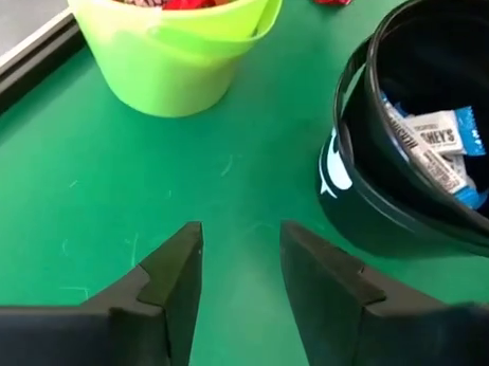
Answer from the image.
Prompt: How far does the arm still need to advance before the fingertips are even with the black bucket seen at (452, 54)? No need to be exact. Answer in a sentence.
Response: The axial distance from the jaws to the black bucket seen at (452, 54) is 14 cm.

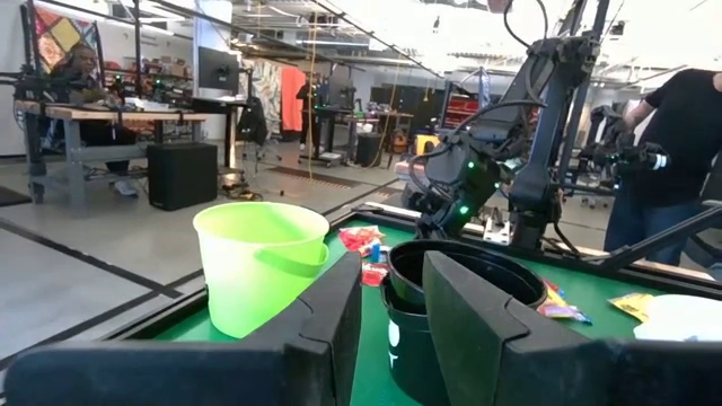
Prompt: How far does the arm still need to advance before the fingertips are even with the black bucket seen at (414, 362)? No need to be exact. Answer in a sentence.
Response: The axial distance from the jaws to the black bucket seen at (414, 362) is 15 cm.

